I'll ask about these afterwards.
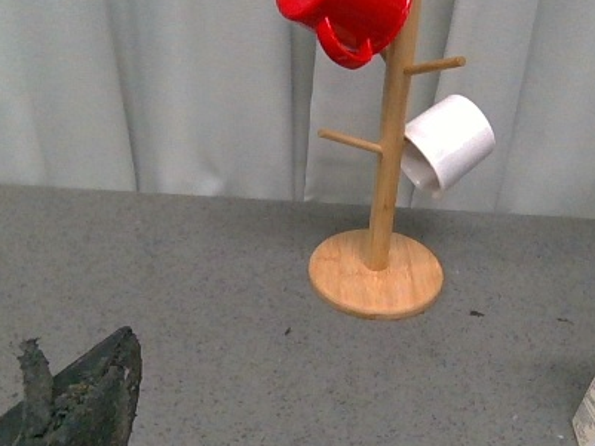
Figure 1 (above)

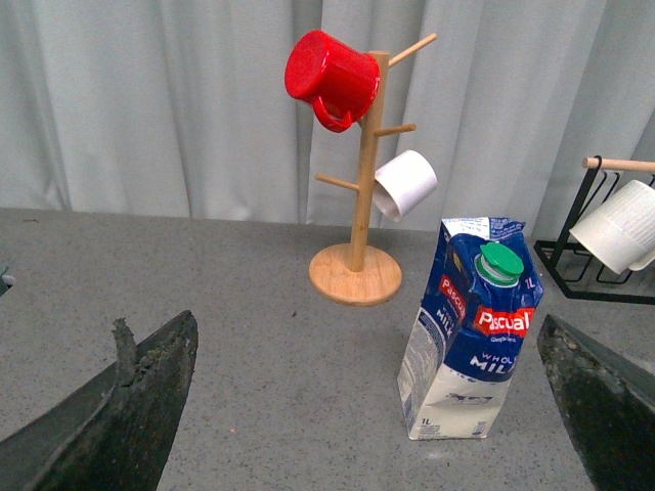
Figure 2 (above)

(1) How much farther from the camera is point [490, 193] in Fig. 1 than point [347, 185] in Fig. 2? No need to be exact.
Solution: 202 mm
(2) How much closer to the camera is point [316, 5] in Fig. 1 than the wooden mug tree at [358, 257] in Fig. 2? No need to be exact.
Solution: 177 mm
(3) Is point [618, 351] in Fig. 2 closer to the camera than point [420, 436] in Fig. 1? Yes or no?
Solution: no
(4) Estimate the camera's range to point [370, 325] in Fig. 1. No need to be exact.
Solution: about 522 mm
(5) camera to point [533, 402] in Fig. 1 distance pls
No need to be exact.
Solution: about 450 mm
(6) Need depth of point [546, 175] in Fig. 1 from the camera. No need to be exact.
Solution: about 675 mm
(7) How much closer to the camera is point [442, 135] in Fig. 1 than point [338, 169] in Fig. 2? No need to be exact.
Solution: 133 mm
